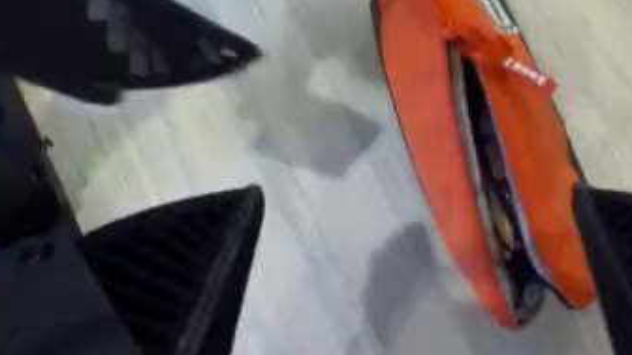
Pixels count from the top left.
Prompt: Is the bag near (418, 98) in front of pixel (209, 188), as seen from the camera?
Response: yep

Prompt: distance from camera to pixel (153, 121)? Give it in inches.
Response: It's roughly 19.0 inches from the lens.

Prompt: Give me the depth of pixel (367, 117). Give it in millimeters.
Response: That's 438 millimeters.

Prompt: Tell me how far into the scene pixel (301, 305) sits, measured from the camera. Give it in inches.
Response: Roughly 17.4 inches from the viewpoint.

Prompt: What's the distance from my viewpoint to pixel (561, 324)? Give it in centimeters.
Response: Looks like 39.4 centimeters.

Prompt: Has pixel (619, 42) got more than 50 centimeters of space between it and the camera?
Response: nope

